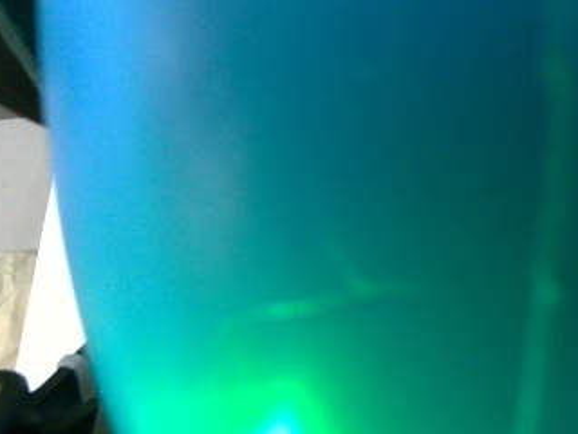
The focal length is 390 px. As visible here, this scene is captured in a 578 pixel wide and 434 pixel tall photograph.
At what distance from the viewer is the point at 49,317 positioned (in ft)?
0.756

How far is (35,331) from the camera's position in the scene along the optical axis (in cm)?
22.8

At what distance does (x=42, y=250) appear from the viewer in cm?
25.2

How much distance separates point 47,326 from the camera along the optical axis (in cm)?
22.8
